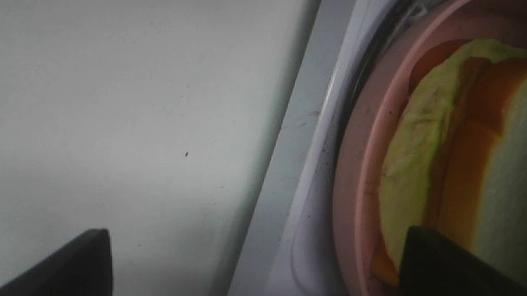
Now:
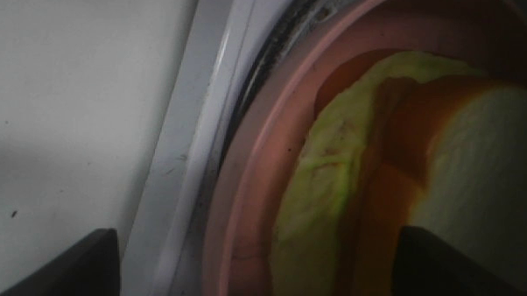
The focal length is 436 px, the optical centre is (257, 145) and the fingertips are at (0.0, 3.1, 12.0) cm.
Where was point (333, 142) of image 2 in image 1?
[429, 103]
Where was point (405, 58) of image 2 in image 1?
[482, 43]
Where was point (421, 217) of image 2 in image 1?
[498, 158]
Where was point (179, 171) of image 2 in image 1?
[312, 123]
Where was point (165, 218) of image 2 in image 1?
[300, 157]
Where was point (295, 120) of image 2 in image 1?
[394, 90]
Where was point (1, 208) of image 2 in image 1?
[179, 149]
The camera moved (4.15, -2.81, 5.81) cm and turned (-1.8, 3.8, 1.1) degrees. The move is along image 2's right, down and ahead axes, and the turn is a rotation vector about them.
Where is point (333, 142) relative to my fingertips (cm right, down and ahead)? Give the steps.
Same point in image 1: (429, 103)
Lens distortion: small
With the camera's turn undone = (429, 103) rotated by (1.8, -3.8, -1.1) degrees = (396, 87)
Shift in x = 396 − 333 = 63 px
Pixels from centre = 396 − 257 = 139 px
Depth = (focal length × move right − pixels from centre × move ahead) / shift = (436 × 4.15 − 139 × 5.81) / 63 = (1809.4 − 807.59) / 63 = 1001.81 / 63 = 15.9 cm
Right of the camera = (x − centre x) × depth / focal length = (333 − 257) × 15.9 / 436 = 2.8 cm
Down from the camera = (y − centre y) × depth / focal length = (142 − 145) × 15.9 / 436 = -0.1 cm
Offset = (right, down, depth) − fingertips = (2.8, -0.1, 15.9) − (0.0, 3.1, 12.0) = (2.8, -3.2, 3.9) cm
Between the fingers? no
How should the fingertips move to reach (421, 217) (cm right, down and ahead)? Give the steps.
Same point in image 1: (498, 158)
Lens distortion: small
With the camera's turn undone = (498, 158) rotated by (1.8, -3.8, -1.1) degrees = (462, 140)
Shift in y = 140 − 217 = -77 px
Pixels from centre = 140 − 145 = -5 px
Depth = (focal length × move down − pixels from centre × move ahead) / shift = (436 × (-2.81) − (-5) × 5.81) / (-77) = (-1225.16 − (-29.05)) / (-77) = -1196.11 / (-77) = 15.5 cm
Right of the camera = (x − centre x) × depth / focal length = (421 − 257) × 15.5 / 436 = 5.8 cm
Down from the camera = (y − centre y) × depth / focal length = (217 − 145) × 15.5 / 436 = 2.6 cm
Offset = (right, down, depth) − fingertips = (5.8, 2.6, 15.5) − (0.0, 3.1, 12.0) = (5.8, -0.5, 3.5) cm
Between the fingers? no
